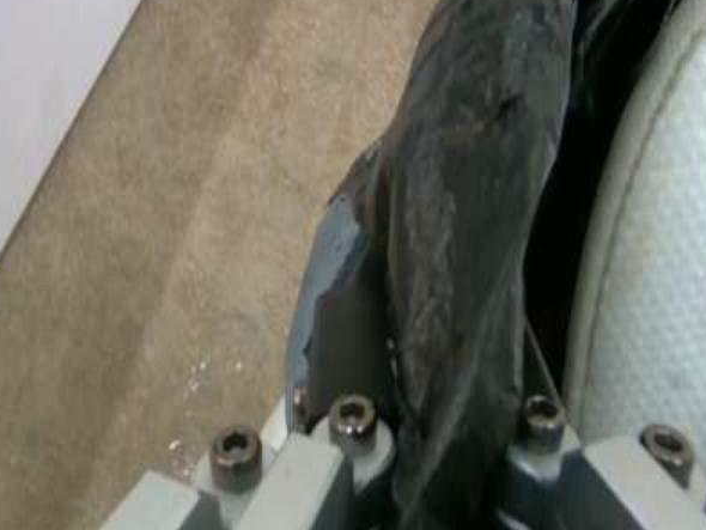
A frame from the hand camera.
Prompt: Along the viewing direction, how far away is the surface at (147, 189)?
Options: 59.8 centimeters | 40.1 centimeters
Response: 59.8 centimeters

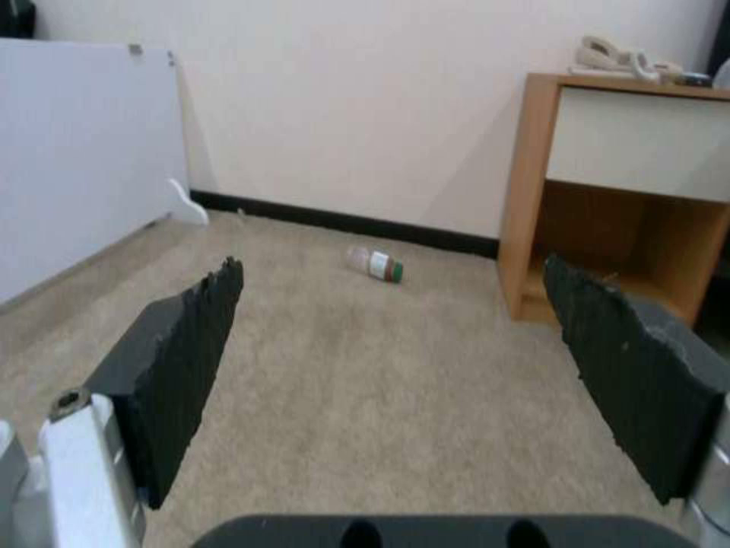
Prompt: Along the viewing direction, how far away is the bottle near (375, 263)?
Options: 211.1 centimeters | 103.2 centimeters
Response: 103.2 centimeters

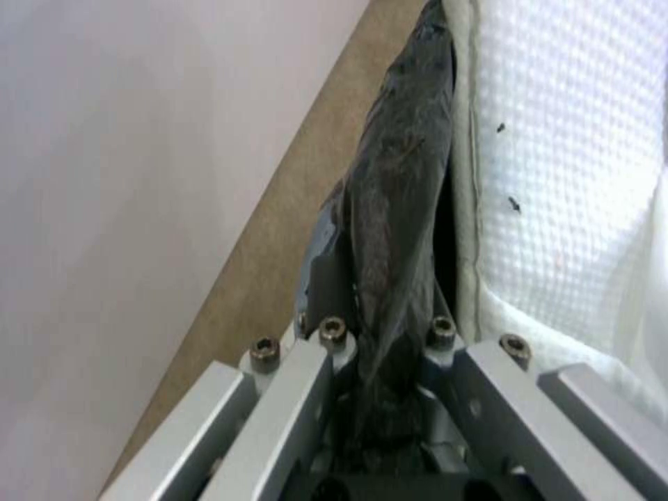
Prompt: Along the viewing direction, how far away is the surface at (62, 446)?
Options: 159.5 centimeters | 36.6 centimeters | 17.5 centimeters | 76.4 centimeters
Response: 36.6 centimeters

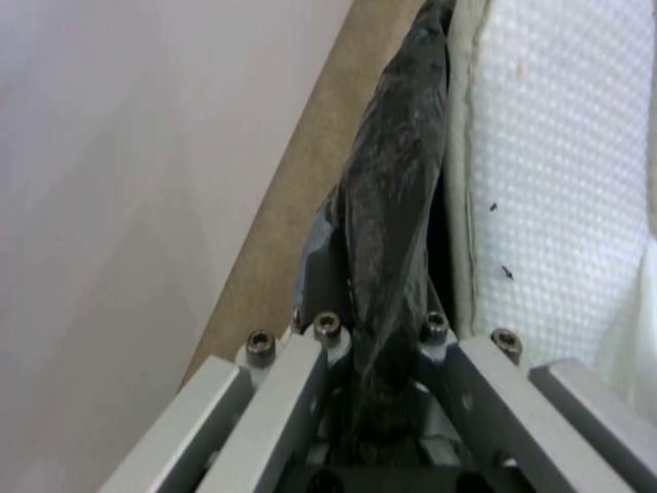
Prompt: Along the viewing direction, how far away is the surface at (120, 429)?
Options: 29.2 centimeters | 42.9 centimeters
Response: 42.9 centimeters

